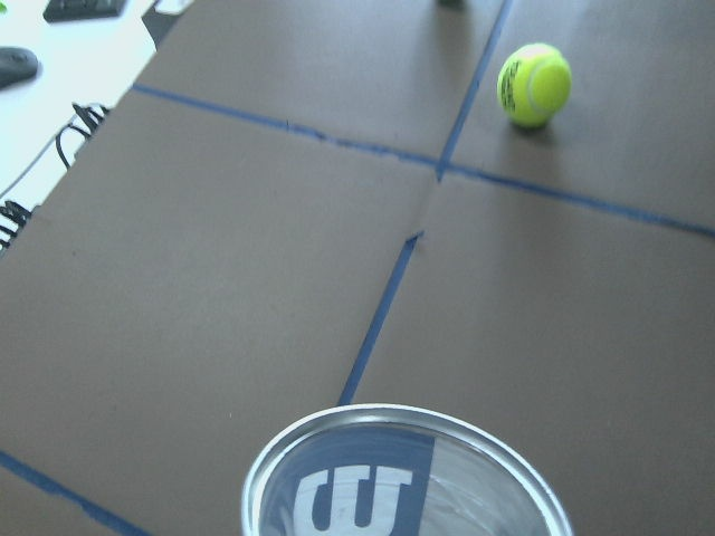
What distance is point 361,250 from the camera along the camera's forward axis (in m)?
0.44

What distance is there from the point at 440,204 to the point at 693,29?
281 mm

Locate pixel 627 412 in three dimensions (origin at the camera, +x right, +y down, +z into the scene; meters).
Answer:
(0.186, 0.098, 0.359)

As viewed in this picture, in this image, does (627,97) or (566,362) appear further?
(627,97)

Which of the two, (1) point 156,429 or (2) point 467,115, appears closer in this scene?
(1) point 156,429

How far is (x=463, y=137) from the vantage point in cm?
46.2

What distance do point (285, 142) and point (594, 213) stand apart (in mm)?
280

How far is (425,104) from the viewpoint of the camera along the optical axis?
483 millimetres

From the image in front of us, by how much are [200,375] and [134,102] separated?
31.1cm

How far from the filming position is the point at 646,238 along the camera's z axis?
0.40 metres

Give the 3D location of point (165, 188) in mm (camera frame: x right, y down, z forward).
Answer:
(-184, -79, 497)

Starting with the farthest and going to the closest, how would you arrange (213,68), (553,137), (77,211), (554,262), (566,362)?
1. (213,68)
2. (77,211)
3. (553,137)
4. (554,262)
5. (566,362)

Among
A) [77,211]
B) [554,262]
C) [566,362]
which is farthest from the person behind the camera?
[77,211]

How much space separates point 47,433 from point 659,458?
0.46 m

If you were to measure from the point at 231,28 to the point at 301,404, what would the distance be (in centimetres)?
41.1

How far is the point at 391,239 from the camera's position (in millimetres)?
437

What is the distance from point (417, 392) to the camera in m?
0.39

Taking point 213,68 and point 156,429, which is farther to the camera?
point 213,68

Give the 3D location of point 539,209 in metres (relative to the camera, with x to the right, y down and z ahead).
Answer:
(0.148, -0.050, 0.425)

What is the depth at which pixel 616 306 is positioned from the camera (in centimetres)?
38.6

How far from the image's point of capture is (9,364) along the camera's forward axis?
0.45 meters

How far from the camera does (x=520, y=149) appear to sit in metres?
0.45

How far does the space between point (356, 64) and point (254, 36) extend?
124 millimetres
